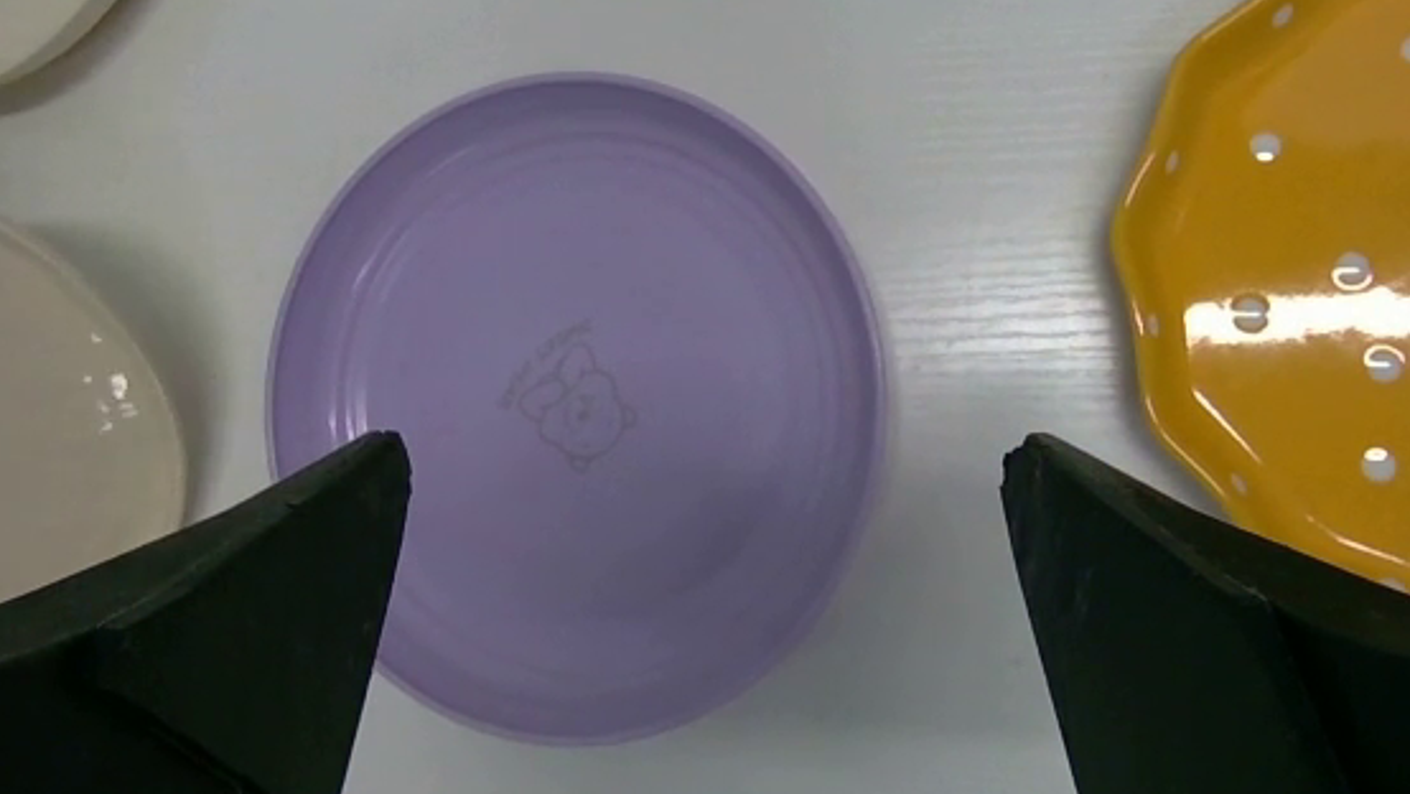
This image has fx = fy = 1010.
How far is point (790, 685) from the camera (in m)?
0.29
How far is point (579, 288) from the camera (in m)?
0.32
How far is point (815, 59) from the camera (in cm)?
30.9
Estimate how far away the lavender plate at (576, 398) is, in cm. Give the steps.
True span ≈ 19.8 cm
Opposite edges: (431, 115), (741, 691)
Span in the image = sqrt((741 - 431)^2 + (691 - 115)^2) = 654 px
Depth = focal length * true span / span in the image = 1010 * 19.8 / 654 = 30.6 cm
